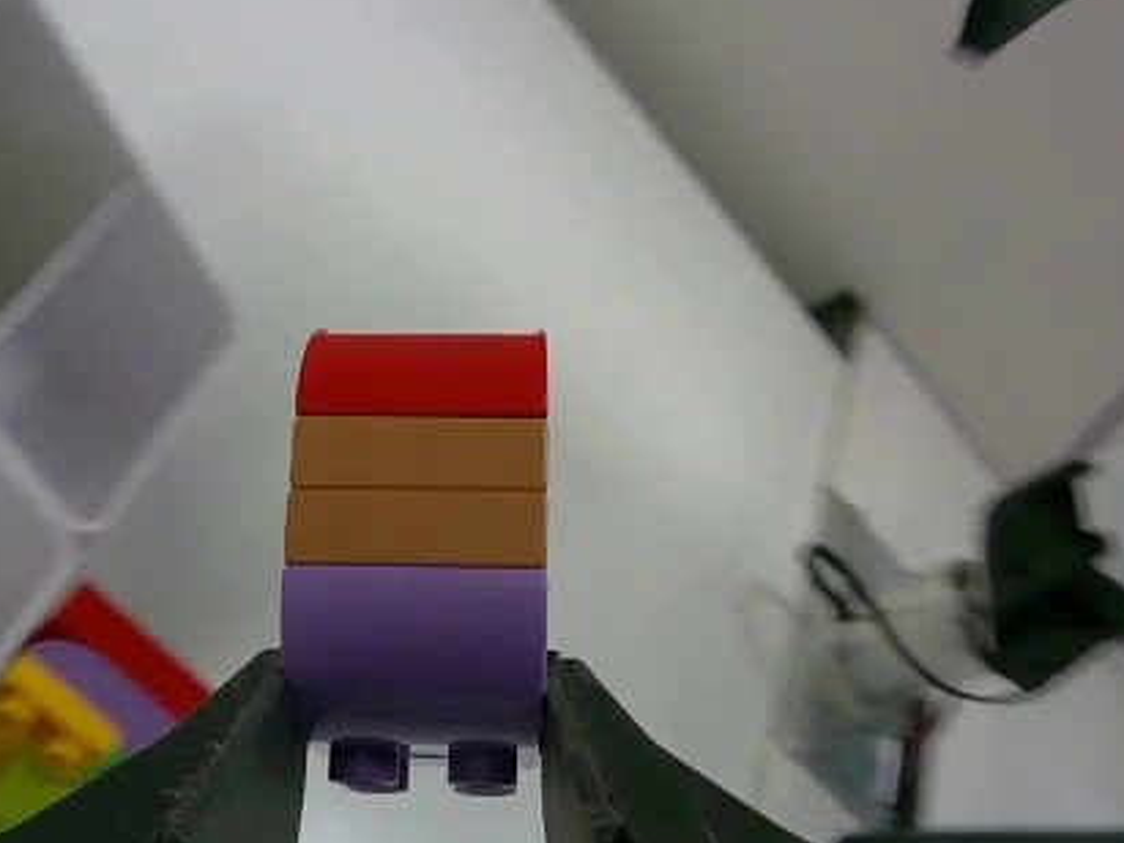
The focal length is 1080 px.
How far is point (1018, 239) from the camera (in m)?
0.716
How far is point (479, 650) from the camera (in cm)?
12.7
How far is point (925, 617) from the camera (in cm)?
56.0
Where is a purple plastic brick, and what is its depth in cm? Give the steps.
Pixel: (438, 644)
Edges: (283, 651), (545, 651)
Size in pixels = 545 - 283 = 262 px
Actual size ≈ 3.1 cm
Depth = focal length × actual size / size in pixels = 1080 × 3.1 / 262 = 12.8 cm
